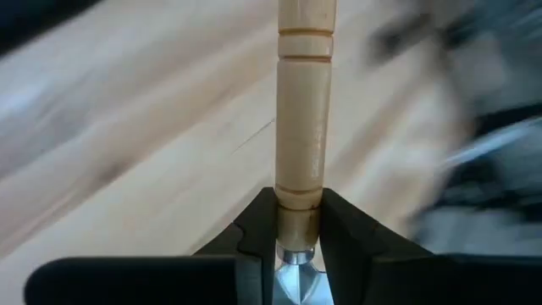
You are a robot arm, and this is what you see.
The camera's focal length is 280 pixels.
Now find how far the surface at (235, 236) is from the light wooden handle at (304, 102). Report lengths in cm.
4.2
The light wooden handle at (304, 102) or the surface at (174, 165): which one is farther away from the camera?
surface at (174, 165)
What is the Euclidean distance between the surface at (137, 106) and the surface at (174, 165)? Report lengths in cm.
6.5
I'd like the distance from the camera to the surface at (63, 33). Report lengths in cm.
22.7
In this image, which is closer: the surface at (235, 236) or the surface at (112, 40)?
surface at (235, 236)
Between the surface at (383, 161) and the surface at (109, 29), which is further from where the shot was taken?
surface at (383, 161)
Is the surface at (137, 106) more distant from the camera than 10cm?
Yes
